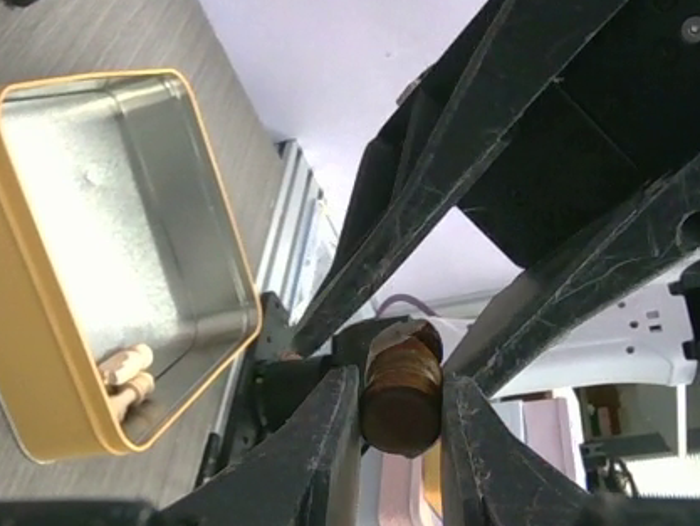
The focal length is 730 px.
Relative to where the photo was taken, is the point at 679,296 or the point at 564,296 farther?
the point at 679,296

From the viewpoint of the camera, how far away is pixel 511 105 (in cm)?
15.3

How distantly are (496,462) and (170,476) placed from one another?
1.406ft

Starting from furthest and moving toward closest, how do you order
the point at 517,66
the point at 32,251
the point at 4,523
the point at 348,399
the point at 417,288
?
the point at 417,288
the point at 32,251
the point at 517,66
the point at 348,399
the point at 4,523

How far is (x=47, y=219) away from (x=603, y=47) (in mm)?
340

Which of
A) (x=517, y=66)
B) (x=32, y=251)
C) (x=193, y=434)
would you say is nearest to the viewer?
(x=517, y=66)

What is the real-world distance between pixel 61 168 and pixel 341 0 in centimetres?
34.3

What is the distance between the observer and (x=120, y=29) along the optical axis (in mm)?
528

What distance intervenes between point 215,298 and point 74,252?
0.371 feet

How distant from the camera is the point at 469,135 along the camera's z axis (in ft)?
0.51

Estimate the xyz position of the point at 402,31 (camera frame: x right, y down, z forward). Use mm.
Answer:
(51, -219, 695)

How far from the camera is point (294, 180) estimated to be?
2.536 feet

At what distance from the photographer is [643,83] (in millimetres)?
164

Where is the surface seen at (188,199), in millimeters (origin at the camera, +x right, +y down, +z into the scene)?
(-108, -43, 503)

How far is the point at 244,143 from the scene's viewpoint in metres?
0.69

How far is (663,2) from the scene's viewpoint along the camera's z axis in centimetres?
15.5

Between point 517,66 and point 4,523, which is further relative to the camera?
point 517,66

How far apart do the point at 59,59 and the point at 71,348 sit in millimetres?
204

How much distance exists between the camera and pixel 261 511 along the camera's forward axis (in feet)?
0.25

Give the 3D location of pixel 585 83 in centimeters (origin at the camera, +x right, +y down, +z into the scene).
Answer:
(5.6, -4.3, 17.0)

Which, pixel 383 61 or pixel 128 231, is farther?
pixel 383 61

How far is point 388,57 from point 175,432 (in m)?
0.41

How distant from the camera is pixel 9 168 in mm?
325
